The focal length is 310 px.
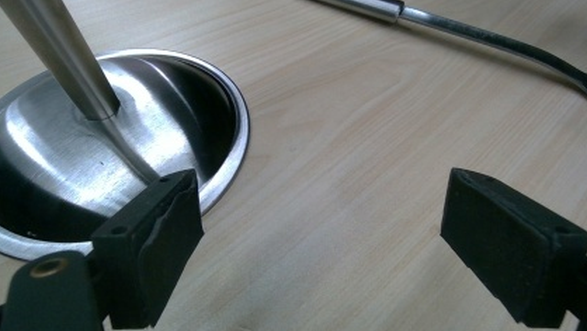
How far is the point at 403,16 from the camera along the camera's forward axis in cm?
24.5

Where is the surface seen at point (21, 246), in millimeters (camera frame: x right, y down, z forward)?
(-118, 35, 131)

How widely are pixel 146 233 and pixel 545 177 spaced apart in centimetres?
20.7

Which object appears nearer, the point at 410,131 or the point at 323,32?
the point at 410,131

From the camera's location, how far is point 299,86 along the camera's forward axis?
0.20 metres

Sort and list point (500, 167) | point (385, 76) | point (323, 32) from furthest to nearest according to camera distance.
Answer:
point (323, 32) → point (385, 76) → point (500, 167)

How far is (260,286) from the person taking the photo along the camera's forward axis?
0.430 ft

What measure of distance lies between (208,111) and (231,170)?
43mm

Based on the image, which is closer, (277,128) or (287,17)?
(277,128)

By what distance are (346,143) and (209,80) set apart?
0.10 meters

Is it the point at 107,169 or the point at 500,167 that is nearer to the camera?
the point at 107,169

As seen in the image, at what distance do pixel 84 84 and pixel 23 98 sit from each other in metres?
0.07

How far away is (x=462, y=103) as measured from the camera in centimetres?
20.5

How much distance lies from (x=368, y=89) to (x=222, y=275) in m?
0.15

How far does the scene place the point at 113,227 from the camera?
64 millimetres

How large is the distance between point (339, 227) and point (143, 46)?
0.19m

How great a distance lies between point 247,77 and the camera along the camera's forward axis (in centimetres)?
20.5

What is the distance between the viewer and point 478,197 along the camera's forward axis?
81 millimetres

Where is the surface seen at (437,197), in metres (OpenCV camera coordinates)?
(0.077, 0.017, 0.162)

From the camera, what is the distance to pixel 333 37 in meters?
0.24

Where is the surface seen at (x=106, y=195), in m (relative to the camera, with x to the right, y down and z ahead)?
(-0.089, 0.014, 0.144)

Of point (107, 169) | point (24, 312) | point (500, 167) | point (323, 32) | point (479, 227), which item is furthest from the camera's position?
point (323, 32)

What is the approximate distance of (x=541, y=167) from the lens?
17.8 cm
